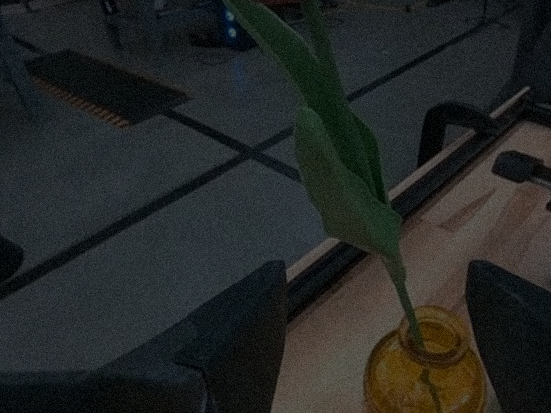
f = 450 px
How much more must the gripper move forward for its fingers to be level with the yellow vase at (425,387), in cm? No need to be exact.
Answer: 8 cm ahead.
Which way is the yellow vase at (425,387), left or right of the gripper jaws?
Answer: Right!
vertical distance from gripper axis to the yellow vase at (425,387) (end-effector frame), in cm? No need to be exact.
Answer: That's 10 cm down, gripper frame.
